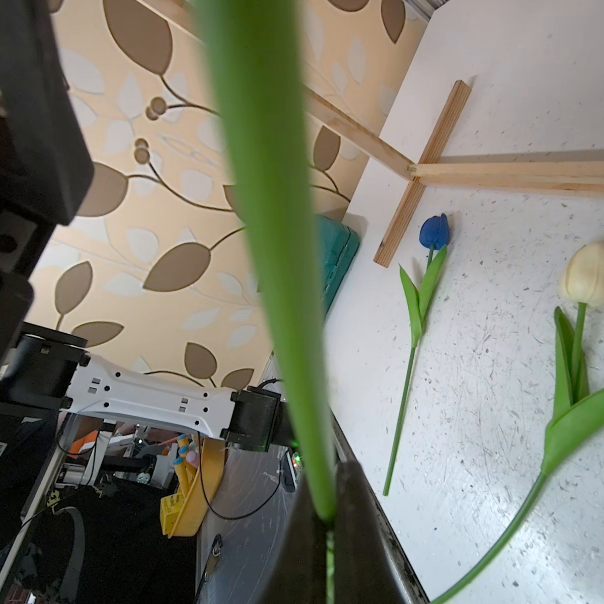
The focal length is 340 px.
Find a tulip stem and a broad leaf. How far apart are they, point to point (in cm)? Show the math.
Tulip stem: pixel (403, 407), depth ≈ 40.5 cm
Broad leaf: pixel (406, 280), depth ≈ 44.2 cm
Gap across the image ≈ 14.5 cm
Depth gap = 44.2 − 40.5 = 3.7 cm
Total distance = √(gap across the image² + depth gap²) = √(14.5² + 3.7²) = 15.0 cm
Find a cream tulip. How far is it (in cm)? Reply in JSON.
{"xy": [591, 275], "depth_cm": 24.3}
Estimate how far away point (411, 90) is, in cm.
63.6
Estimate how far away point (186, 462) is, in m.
0.87
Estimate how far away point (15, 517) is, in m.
0.73
